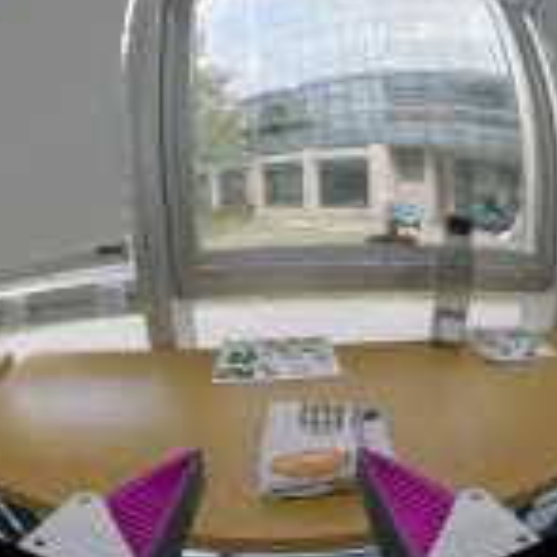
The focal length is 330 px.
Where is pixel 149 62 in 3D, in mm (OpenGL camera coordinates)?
(-237, 424, -492)

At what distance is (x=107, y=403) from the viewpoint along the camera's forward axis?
44.1cm

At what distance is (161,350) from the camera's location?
24.33 inches

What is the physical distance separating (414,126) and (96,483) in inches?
31.93

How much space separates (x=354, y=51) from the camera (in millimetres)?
560

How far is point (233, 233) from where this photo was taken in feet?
2.193

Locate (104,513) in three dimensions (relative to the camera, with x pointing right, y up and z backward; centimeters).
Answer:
(-5.6, -7.2, -7.3)

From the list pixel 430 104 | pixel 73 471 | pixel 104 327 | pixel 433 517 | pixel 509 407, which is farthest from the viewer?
pixel 104 327

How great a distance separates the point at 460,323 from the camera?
1.789 ft

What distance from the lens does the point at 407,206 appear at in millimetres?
650

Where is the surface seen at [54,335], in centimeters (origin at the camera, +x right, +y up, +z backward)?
(-57.5, -12.6, -70.2)

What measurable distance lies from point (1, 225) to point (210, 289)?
48.8cm

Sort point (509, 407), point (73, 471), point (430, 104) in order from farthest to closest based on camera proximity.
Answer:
point (430, 104) > point (509, 407) > point (73, 471)

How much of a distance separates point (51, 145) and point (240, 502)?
67.2cm

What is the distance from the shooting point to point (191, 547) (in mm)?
232

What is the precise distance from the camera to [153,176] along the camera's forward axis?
21.90 inches

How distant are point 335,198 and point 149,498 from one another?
0.628 meters

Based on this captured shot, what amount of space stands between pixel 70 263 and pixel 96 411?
287 millimetres

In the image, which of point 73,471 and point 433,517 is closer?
point 433,517

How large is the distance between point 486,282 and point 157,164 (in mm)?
721

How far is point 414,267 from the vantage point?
641 mm

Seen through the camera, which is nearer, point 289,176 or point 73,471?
point 73,471

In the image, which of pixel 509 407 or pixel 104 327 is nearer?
pixel 509 407
